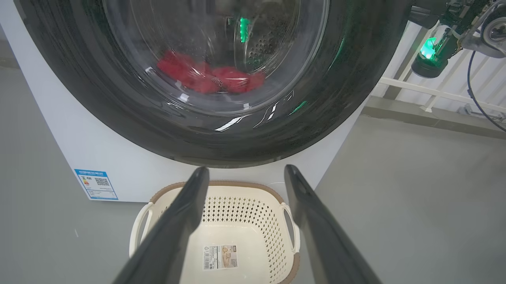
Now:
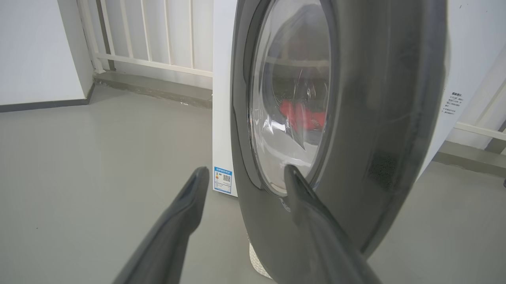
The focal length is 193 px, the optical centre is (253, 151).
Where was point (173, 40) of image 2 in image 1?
out of view
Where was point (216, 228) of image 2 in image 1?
[100, 259]
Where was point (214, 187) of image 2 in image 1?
[90, 197]
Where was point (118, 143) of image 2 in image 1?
out of view
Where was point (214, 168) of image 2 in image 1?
[76, 171]
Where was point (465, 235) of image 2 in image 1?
[377, 182]
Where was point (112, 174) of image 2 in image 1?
out of view
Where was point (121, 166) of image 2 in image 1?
out of view
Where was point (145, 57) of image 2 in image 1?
out of view
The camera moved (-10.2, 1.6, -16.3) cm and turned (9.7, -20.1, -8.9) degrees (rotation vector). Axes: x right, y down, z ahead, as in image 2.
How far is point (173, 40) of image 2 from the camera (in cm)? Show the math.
Same point in image 1: out of view, so can't triangulate
Depth ≈ 118.9 cm
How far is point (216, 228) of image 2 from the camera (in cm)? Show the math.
Same point in image 1: (100, 259)
Lens distortion: too large to triangulate
Depth ≈ 63.0 cm
